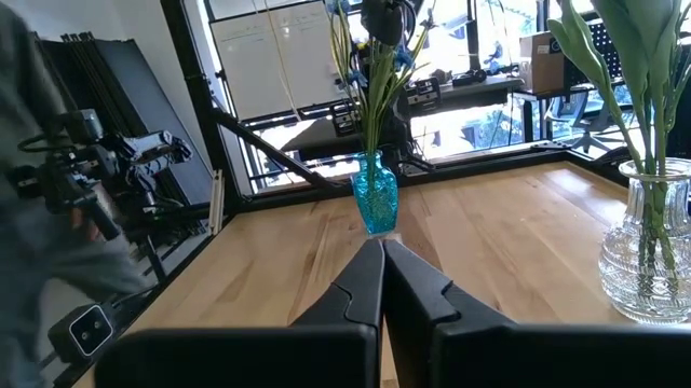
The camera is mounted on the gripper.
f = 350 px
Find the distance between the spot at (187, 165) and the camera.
333.0 centimetres.

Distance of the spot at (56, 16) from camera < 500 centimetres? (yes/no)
Yes.

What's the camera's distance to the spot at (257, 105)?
331.5 centimetres.

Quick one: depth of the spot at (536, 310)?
34.0 centimetres.

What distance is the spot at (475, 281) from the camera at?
40.2 centimetres.

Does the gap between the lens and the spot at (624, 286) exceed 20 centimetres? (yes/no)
Yes.

